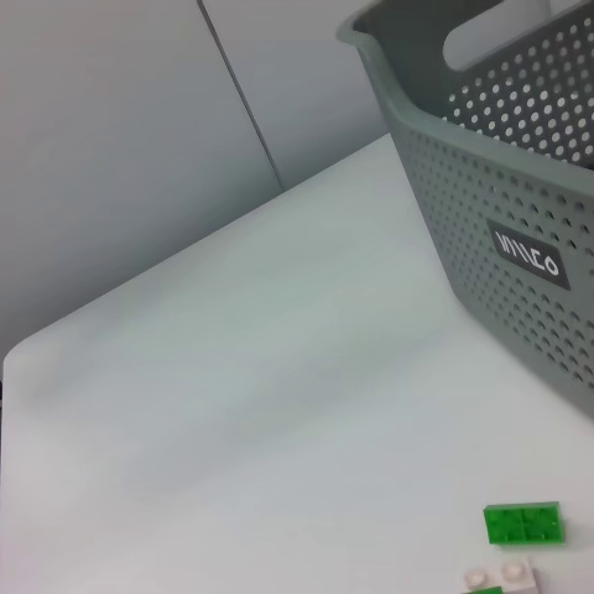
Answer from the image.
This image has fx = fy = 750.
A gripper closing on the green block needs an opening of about 2cm.
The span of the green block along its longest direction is 3cm.
